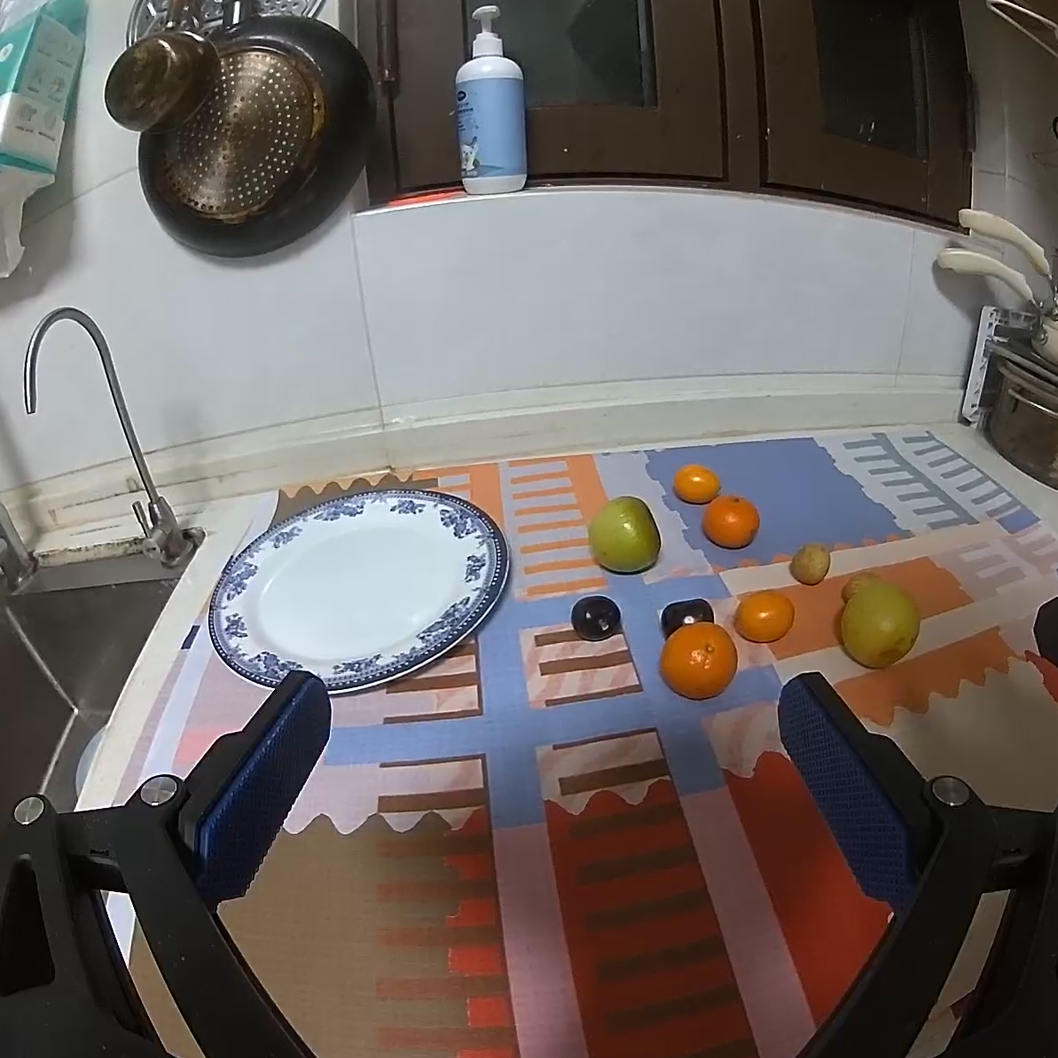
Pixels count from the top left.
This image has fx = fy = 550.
Estimate the width of the green apple seen at (x=622, y=532): is it below 1.2 inches? Answer yes or no.

no

Moving the large yellow-green fruit seen at (x=882, y=616) toward the blue-rimmed white plate seen at (x=361, y=589): is that a move to the left or to the right in this view?

left

Left or right: which way does the green apple seen at (x=622, y=532) travel to reach the pan seen at (x=272, y=152) in this shot?

left

To get the pan seen at (x=272, y=152) to the large yellow-green fruit seen at (x=882, y=616), which way does it have to go in the frame: down or up?

down

The pan seen at (x=272, y=152) is the destination. Which way should the soap bottle seen at (x=489, y=84) be pushed: left or right?

left

To put the pan seen at (x=272, y=152) at the blue-rimmed white plate seen at (x=361, y=589), which way in the frame must it move? Answer with up or down.

down

